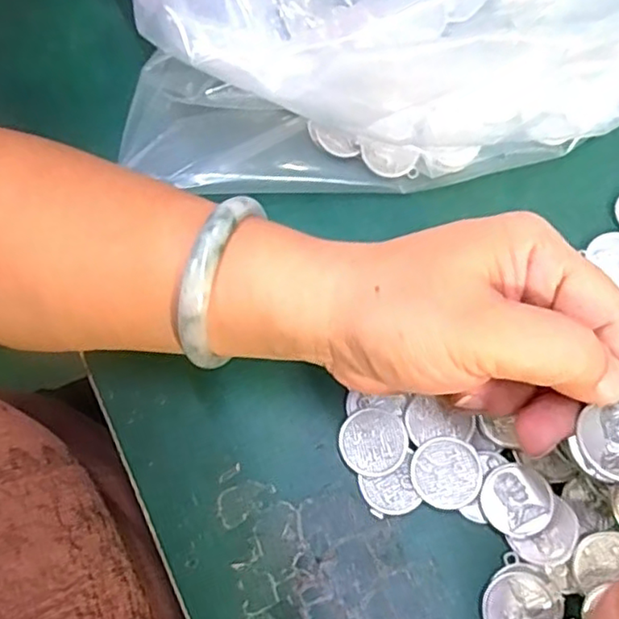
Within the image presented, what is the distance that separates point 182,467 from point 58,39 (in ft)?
0.805

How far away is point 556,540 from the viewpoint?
0.257 metres

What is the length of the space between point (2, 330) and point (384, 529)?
0.586ft

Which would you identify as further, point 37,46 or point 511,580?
point 37,46

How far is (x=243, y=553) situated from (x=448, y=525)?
88 millimetres

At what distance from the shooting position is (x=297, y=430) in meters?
0.282

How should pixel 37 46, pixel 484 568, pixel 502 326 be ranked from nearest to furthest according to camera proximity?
pixel 502 326 < pixel 484 568 < pixel 37 46

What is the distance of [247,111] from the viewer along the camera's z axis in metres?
0.313

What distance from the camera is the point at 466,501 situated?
0.866 ft

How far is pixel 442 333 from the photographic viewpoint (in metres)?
0.185

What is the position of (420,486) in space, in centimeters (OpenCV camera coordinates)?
(4.7, 7.5, 26.7)

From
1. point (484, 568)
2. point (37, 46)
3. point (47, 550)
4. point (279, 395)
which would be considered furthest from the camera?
point (37, 46)

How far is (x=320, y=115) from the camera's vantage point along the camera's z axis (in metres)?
0.314

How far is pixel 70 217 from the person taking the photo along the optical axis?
234 millimetres

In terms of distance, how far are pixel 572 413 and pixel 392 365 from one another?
0.062m

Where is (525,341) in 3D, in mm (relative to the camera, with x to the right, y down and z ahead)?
(62, 9, 180)

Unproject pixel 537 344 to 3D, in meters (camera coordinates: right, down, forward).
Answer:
(0.065, 0.010, 0.179)

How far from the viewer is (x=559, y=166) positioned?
318mm

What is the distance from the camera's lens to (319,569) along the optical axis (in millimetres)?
262

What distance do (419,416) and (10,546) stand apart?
0.165 meters

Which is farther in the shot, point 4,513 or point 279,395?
point 279,395

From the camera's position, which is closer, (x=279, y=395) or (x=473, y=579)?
(x=473, y=579)

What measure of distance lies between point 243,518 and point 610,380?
0.159 metres
